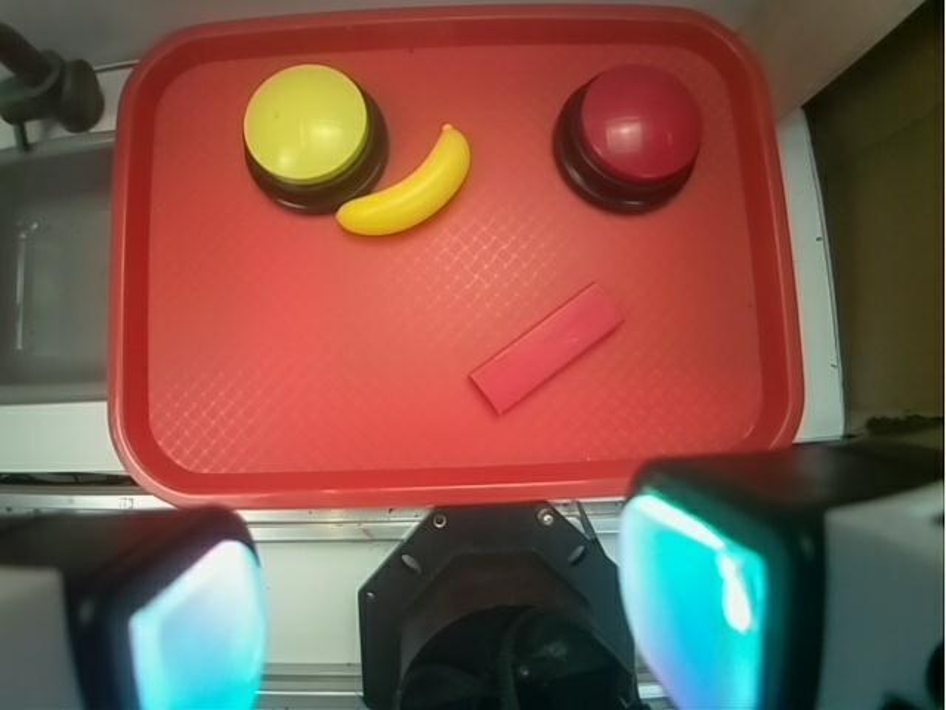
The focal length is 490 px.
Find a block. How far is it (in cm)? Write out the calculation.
Location: (544, 348)
Edge pixels: (484, 395), (612, 300)
Apparent size = sqrt((612 - 484)^2 + (395 - 300)^2) = 159 px
Real size: about 9.3 cm
Distance from the camera = focal length * real size / apparent size = 490 * 9.3 / 159 = 28.7 cm
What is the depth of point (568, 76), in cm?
30.5
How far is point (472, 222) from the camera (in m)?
0.30
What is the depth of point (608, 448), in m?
0.29
